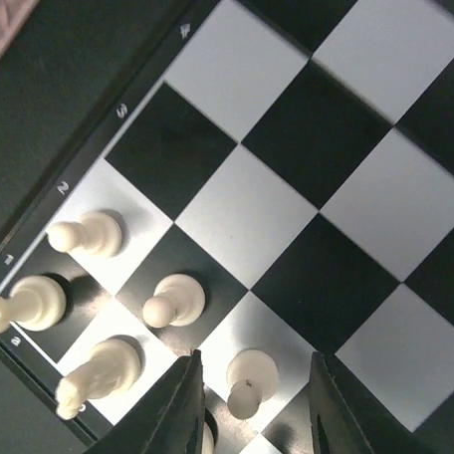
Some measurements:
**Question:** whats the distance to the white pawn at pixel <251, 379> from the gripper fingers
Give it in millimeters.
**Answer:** 13 mm

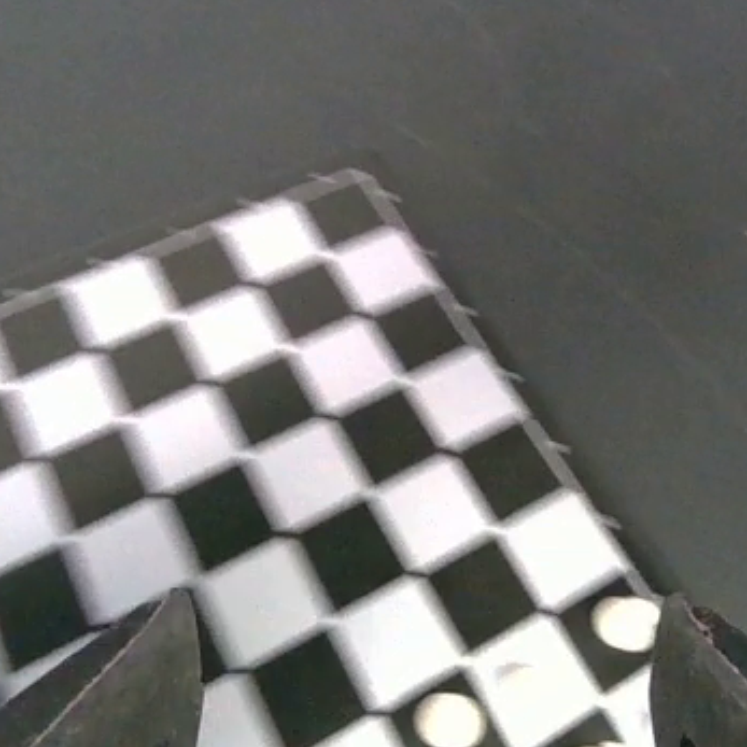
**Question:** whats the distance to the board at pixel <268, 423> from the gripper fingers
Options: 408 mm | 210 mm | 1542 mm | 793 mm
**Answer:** 210 mm

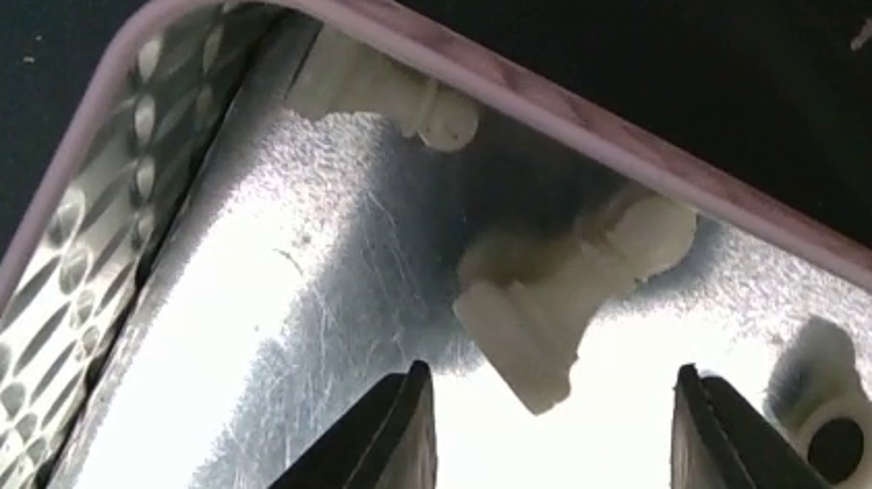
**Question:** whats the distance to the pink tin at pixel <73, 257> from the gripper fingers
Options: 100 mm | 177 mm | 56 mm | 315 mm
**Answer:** 56 mm

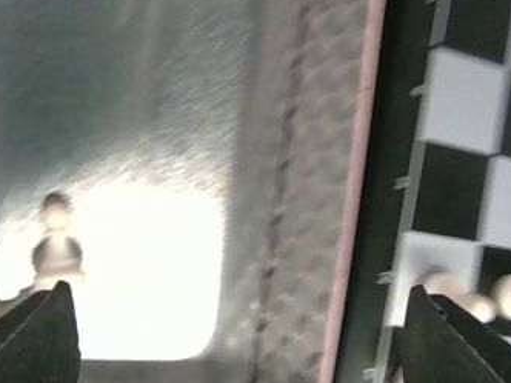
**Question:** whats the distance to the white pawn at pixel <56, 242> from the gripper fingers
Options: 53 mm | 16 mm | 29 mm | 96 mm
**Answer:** 96 mm

